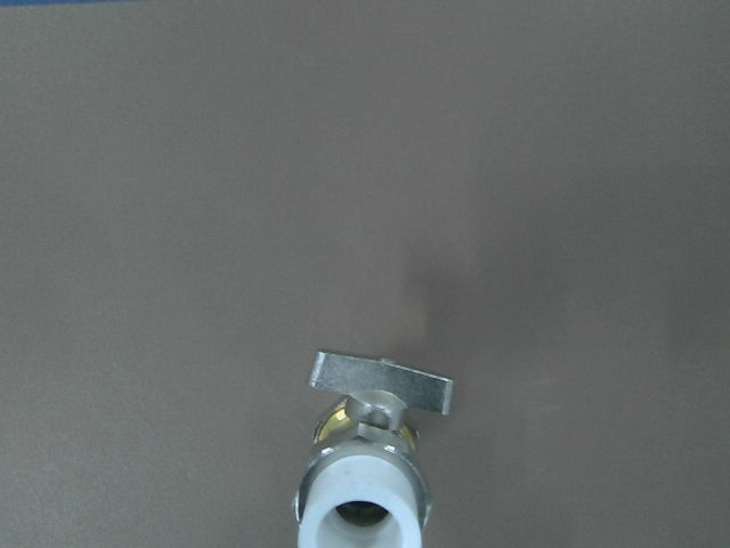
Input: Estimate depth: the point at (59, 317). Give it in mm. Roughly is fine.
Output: 236
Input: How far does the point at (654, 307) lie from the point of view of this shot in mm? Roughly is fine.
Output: 230
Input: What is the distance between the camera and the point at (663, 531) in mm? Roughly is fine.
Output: 236
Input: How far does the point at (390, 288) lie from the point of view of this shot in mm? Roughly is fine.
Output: 232
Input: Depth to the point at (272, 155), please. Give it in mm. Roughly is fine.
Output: 229
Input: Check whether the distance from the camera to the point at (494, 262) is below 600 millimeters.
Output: Yes
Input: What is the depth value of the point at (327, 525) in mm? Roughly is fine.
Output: 151
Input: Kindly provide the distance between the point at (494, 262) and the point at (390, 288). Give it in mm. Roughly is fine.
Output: 46
